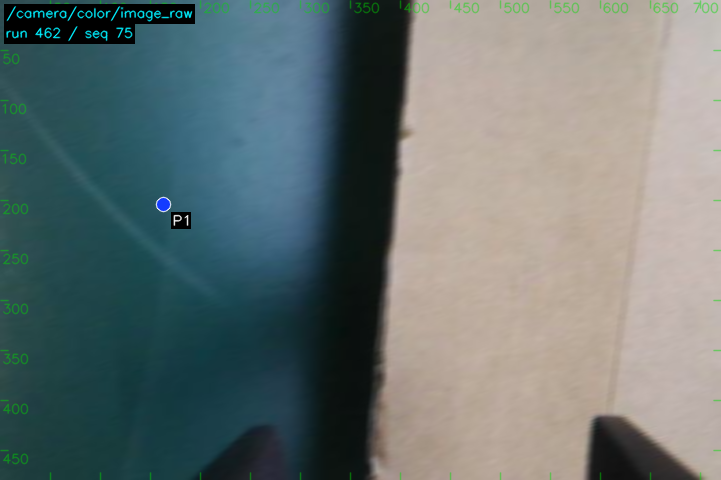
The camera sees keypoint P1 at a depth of 173 millimeters.
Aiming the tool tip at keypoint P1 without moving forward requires 69 millimeters left and 32 millimeters up.
